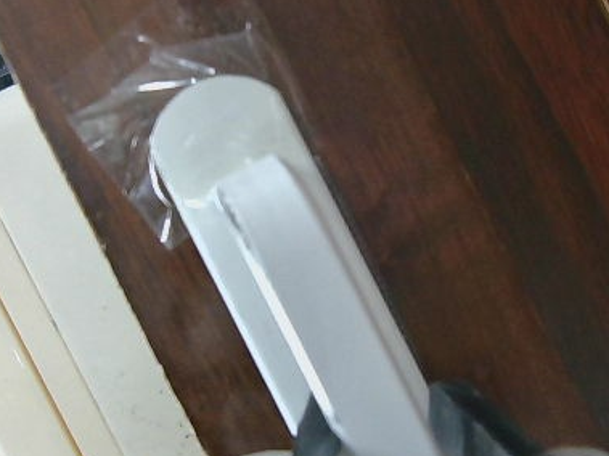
the spot at pixel <351, 403> depth (from camera): 0.134 m
distance between the spot at pixel <441, 357> and the spot at pixel <211, 198>: 0.072 m
larger camera distance the spot at pixel <320, 257> or the spot at pixel <495, 219>: the spot at pixel <495, 219>
